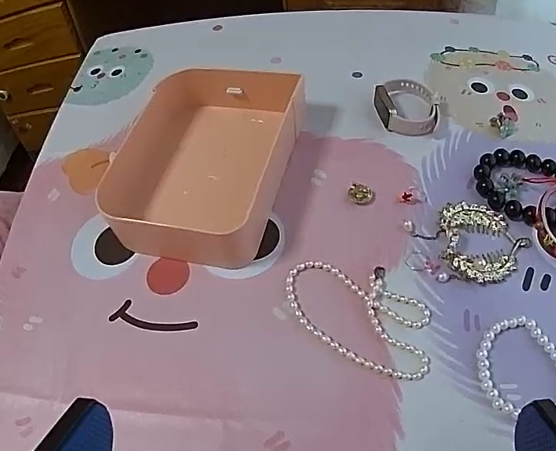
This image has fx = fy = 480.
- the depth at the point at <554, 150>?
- 39.9 centimeters
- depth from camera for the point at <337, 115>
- 44.5 centimeters
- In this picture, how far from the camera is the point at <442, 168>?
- 39.5 centimeters
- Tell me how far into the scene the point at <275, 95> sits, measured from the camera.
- 43.4 centimeters
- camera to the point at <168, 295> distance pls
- 34.8 centimeters
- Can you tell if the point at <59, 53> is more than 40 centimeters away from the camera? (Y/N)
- Y
